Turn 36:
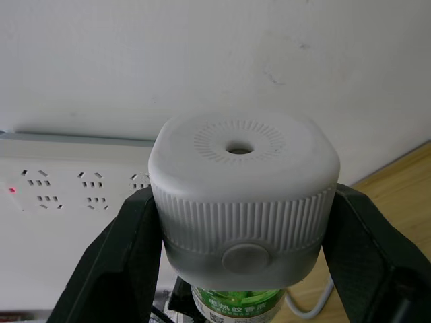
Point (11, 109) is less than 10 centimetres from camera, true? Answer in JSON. {"estimate": false}
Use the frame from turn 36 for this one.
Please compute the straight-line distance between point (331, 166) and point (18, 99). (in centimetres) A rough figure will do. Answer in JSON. {"estimate_cm": 21}
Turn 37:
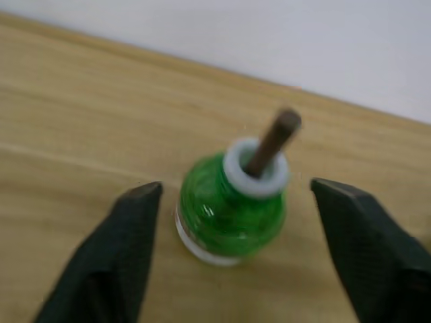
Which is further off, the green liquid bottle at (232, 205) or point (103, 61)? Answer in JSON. {"estimate": "point (103, 61)"}
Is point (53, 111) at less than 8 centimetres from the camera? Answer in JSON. {"estimate": false}
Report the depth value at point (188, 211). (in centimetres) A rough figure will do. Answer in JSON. {"estimate_cm": 9}
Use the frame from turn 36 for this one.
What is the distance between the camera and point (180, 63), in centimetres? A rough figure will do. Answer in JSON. {"estimate_cm": 17}
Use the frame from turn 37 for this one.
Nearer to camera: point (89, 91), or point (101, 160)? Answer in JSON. {"estimate": "point (101, 160)"}
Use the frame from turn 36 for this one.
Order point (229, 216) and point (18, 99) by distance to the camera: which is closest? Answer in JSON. {"estimate": "point (229, 216)"}
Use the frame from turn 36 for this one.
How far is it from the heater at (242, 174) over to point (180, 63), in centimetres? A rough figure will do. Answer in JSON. {"estimate_cm": 13}
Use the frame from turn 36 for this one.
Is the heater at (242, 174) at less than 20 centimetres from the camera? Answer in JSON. {"estimate": true}
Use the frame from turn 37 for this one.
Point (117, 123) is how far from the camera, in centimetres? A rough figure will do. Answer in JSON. {"estimate_cm": 15}
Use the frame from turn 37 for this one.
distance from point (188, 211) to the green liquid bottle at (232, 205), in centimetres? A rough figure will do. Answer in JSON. {"estimate_cm": 2}
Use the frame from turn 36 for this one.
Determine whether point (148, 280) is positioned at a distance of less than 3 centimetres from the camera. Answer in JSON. {"estimate": false}
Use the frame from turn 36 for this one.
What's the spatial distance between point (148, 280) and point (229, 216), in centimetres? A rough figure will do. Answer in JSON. {"estimate_cm": 3}
